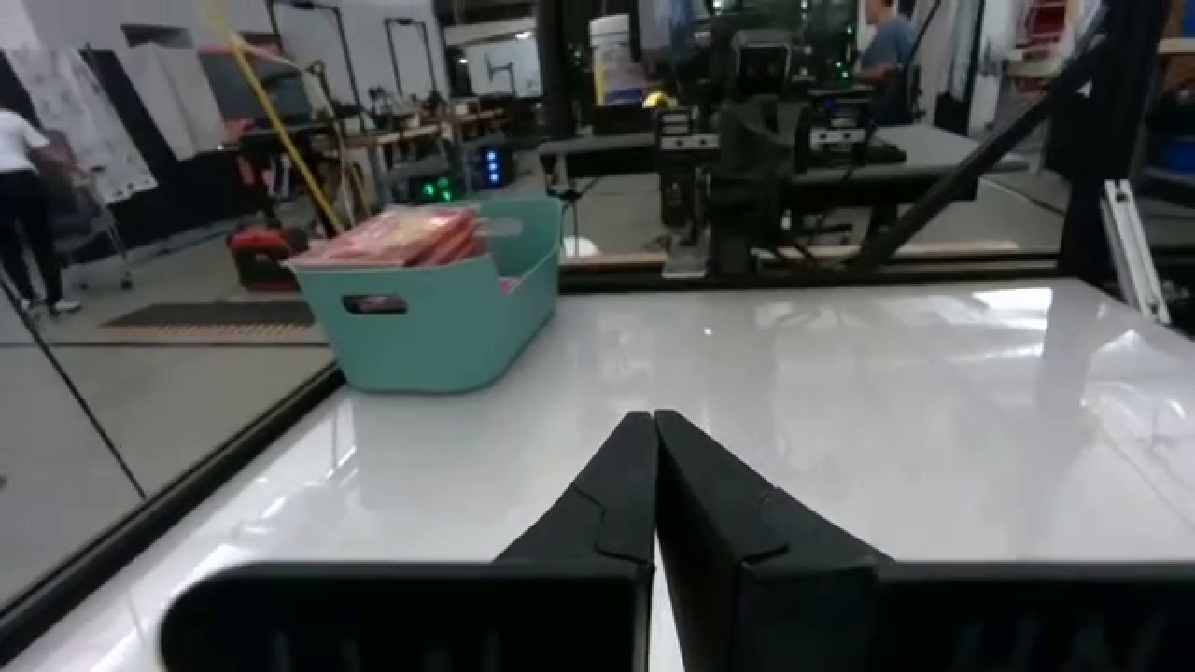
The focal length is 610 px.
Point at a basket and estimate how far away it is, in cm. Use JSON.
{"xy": [430, 329], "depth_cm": 49.0}
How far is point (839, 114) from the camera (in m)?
0.516
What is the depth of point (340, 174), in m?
4.194
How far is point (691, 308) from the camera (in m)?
0.663
